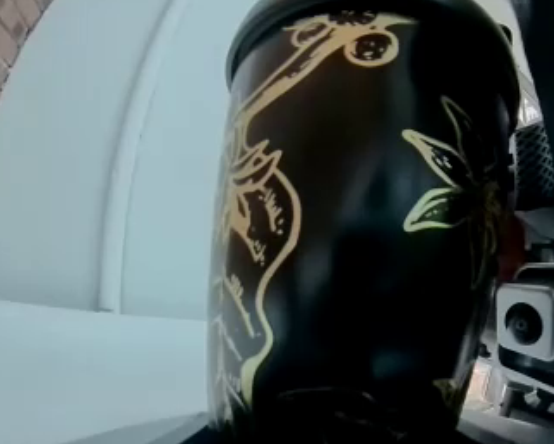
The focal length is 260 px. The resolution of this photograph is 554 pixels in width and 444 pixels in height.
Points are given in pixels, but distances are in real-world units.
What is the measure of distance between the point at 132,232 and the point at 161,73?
0.361 meters

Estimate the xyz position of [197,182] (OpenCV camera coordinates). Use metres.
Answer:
(-0.167, -0.086, 0.562)

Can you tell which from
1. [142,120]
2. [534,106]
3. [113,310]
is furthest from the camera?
[534,106]

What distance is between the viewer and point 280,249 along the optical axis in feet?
0.221

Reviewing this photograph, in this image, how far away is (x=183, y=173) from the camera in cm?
55.8

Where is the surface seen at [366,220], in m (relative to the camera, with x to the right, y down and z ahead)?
(0.021, -0.001, 0.061)

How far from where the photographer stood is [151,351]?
1.008 feet

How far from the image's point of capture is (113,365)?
24.9cm

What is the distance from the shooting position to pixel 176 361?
0.290 meters

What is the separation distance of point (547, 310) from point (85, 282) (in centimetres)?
64.4

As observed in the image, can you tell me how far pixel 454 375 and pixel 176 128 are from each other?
627 mm

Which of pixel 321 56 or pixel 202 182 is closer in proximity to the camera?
pixel 321 56

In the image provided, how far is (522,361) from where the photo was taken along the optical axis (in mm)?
71

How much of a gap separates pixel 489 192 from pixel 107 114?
0.670 metres

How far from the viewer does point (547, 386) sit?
54 mm

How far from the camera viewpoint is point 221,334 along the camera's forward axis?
7.7cm

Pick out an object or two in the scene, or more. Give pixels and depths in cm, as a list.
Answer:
- black bottle [349,251]: 6.1 cm

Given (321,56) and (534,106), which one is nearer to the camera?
(321,56)
